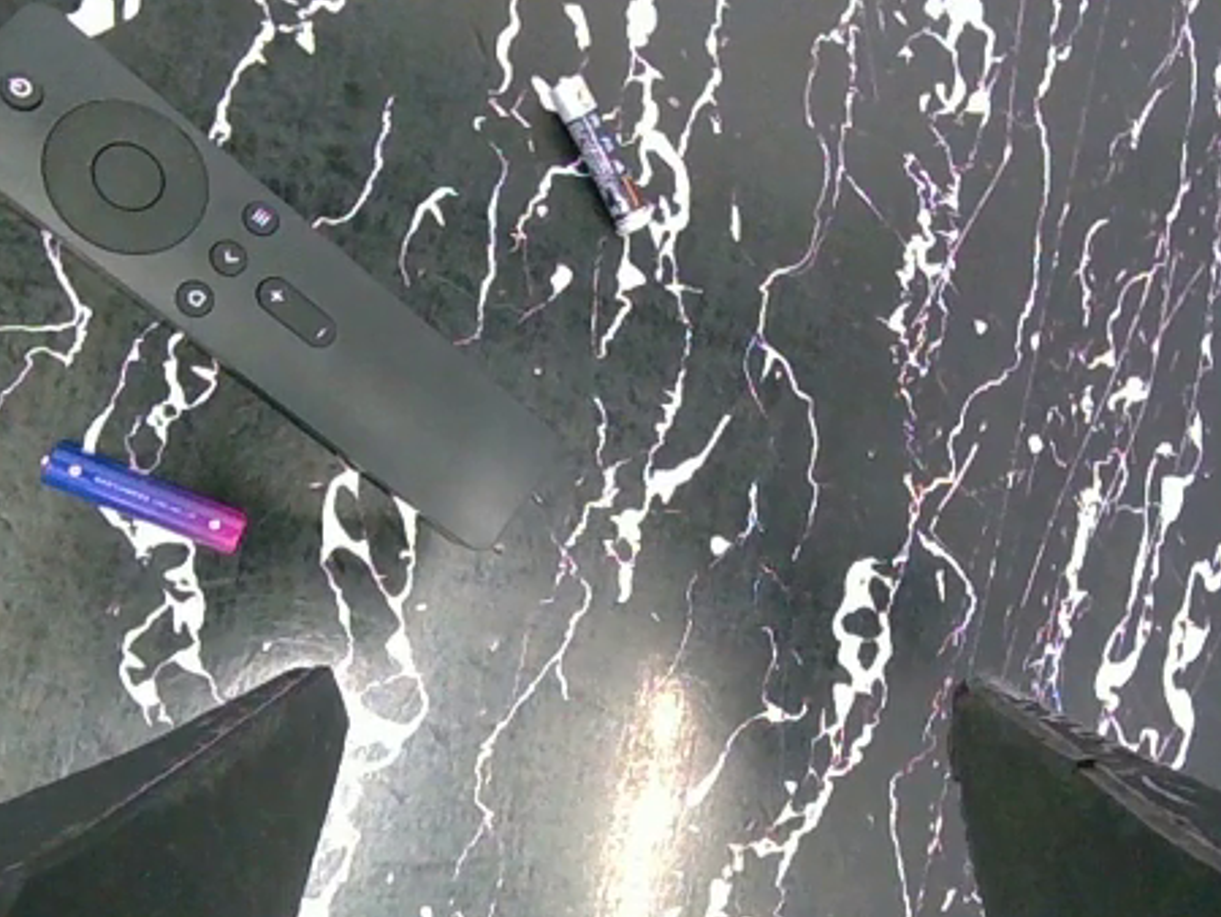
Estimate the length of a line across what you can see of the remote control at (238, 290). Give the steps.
Actual span ≈ 3.6 cm
Endpoints: (199, 340), (297, 217)
Apparent span = √((297 − 199)² + (340 − 217)²) = 157 px
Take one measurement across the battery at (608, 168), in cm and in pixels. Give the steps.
Actual span ≈ 4.2 cm
Endpoints: (562, 80), (639, 226)
Apparent span = √((639 − 562)² + (226 − 80)²) = 165 px
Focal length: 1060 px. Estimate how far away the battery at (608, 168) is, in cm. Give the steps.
Distance = focal length × actual span ÷ apparent span = 1060 × 4.2 ÷ 165 = 27.0 cm
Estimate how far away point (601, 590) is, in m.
0.302
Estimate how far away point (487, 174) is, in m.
0.276
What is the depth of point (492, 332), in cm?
28.0
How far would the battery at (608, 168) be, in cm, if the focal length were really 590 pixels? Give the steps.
Distance = focal length × actual span ÷ apparent span = 590 × 4.2 ÷ 165 = 15.0 cm
